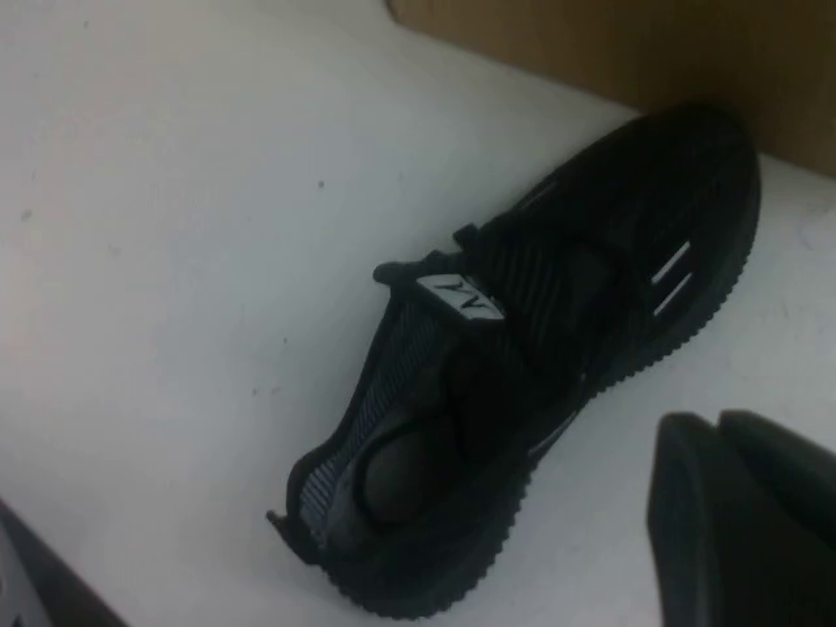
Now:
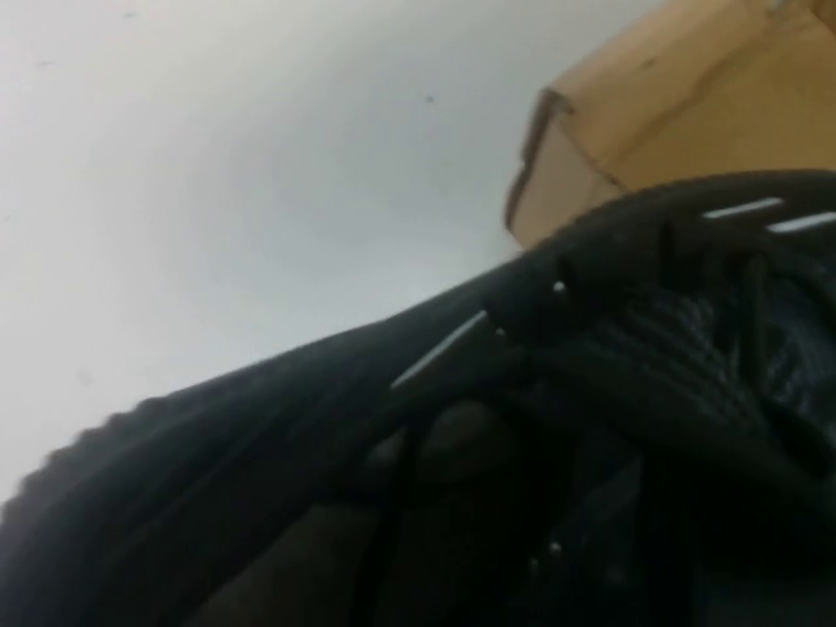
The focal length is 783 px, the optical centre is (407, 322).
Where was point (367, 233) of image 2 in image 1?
[298, 72]
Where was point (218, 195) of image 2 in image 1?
[180, 94]
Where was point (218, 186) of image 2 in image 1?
[179, 88]
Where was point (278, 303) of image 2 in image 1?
[242, 145]
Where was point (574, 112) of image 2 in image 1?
out of view
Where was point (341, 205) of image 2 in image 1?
[273, 62]
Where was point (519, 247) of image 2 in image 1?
[418, 30]
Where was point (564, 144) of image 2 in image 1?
out of view
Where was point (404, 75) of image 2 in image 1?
out of view
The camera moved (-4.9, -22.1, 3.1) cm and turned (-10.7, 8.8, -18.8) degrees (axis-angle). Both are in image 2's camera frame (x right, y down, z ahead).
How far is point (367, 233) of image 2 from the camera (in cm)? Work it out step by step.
In image 1: (298, 72)
Lens distortion: small
Corrected for the turn = (298, 72) rotated by (10.7, -8.8, 18.8) degrees = (282, -155)
Parallax in y = -155 - 233 = -388 px
Pixels from centre = -155 - 322 = -477 px
Depth = (focal length · move down - pixels from centre · move ahead) / parallax = (783 · (-22.1) - (-477) · 3.1) / (-388) = (-17304.3 - (-1478.7)) / (-388) = -15825.6 / (-388) = 40.8 cm
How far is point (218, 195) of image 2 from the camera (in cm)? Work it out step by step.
In image 1: (180, 94)
Lens distortion: small
Corrected for the turn = (180, 94) rotated by (10.7, -8.8, 18.8) degrees = (144, -185)
Parallax in y = -185 - 195 = -380 px
Pixels from centre = -185 - 322 = -507 px
Depth = (focal length · move down - pixels from centre · move ahead) / parallax = (783 · (-22.1) - (-507) · 3.1) / (-380) = (-17304.3 - (-1571.7)) / (-380) = -15732.6 / (-380) = 41.4 cm
